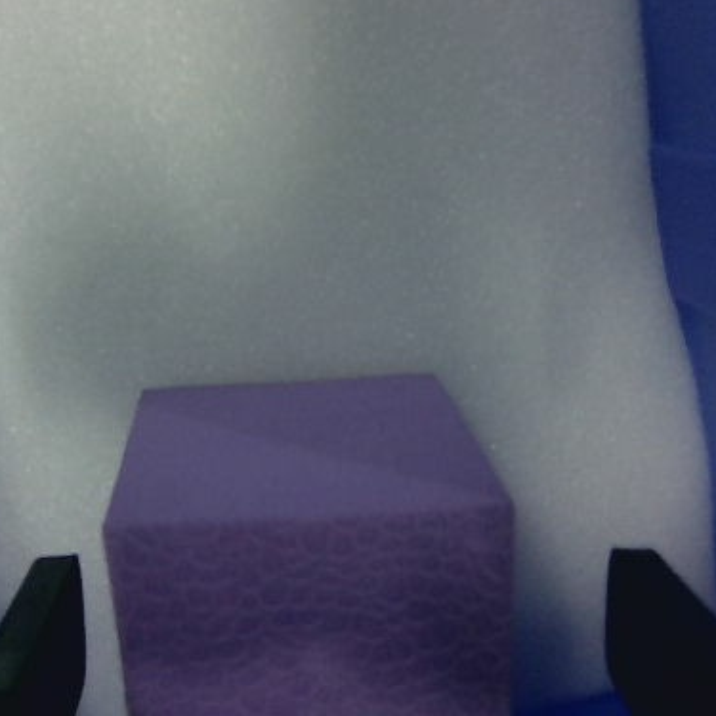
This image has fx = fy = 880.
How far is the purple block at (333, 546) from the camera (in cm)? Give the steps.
Real size ≈ 6.2 cm
Edge pixels: (105, 546), (512, 546)
Apparent size = 512 − 105 = 407 px
Distance from the camera = focal length × real size / apparent size = 880 × 6.2 / 407 = 13.4 cm
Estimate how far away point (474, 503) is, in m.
0.134
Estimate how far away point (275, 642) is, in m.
0.137
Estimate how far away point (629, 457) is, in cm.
18.7
